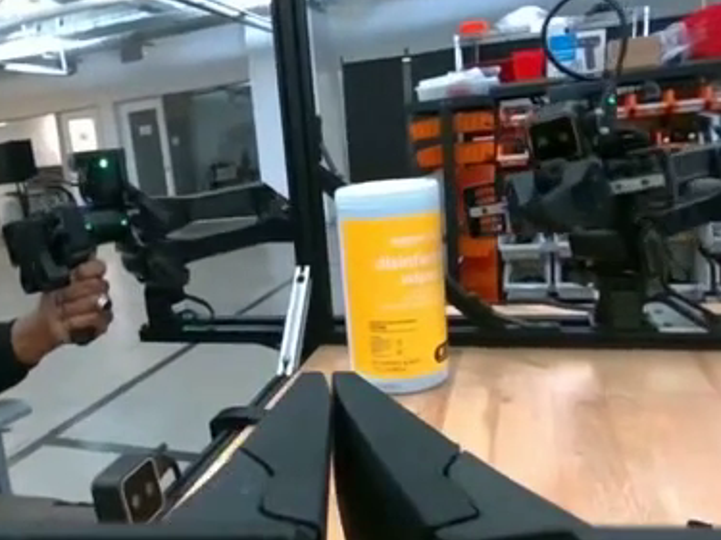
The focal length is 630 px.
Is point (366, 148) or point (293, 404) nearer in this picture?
point (293, 404)

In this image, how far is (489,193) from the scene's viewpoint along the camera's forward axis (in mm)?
2741

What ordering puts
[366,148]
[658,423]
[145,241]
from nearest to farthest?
1. [658,423]
2. [145,241]
3. [366,148]

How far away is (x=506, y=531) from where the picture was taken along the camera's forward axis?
0.190 ft

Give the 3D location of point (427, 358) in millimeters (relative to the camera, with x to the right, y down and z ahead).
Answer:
(66, 91, 652)

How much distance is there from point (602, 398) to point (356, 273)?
0.260 meters

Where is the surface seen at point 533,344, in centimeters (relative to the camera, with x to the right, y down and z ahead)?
(20.2, 9.0, 77.2)

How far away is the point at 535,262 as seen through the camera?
2368mm

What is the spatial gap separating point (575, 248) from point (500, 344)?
0.141 meters

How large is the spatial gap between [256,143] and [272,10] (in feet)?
15.807

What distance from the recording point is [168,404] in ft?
9.000

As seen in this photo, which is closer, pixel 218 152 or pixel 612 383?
pixel 612 383

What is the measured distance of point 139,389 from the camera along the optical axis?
2.959 meters

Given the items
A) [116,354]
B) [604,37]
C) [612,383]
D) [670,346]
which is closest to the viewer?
[612,383]

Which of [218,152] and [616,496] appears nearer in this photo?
[616,496]

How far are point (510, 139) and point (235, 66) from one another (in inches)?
134.11

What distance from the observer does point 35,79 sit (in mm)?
4935

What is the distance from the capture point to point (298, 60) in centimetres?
76.0

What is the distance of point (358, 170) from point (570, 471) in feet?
15.845

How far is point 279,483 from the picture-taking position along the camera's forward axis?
0.209 feet

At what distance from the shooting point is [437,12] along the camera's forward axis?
5.104 meters

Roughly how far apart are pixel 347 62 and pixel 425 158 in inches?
97.23

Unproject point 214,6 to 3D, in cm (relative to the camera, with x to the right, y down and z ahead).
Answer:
(-123.5, -221.8, 513.7)
